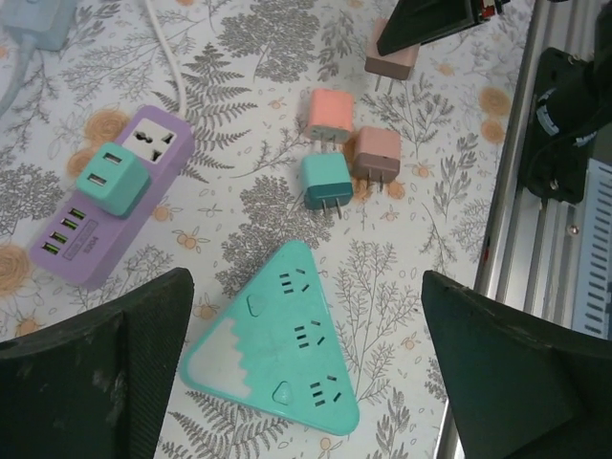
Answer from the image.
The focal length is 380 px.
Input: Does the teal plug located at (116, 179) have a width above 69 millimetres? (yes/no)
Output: No.
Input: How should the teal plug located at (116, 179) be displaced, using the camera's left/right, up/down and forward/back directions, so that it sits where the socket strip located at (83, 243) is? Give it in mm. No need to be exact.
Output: left: 39, down: 45 and forward: 29
